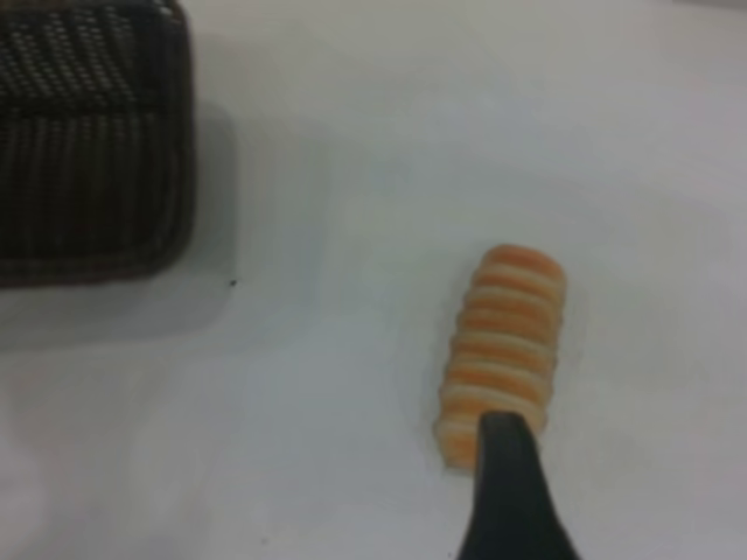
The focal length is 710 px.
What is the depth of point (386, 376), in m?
0.446
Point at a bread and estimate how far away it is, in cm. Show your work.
Pixel: (504, 343)
Edge pixels: (451, 350), (553, 369)
Size in the image = √((553 - 451)² + (369 - 350)²) = 104 px
Physical size ≈ 5.9 cm
Depth = focal length · physical size / size in the image = 710 · 5.9 / 104 = 40.3 cm
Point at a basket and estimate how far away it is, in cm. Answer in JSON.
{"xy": [97, 137], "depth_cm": 52.3}
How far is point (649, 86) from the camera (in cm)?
54.2
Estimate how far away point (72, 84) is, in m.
0.487
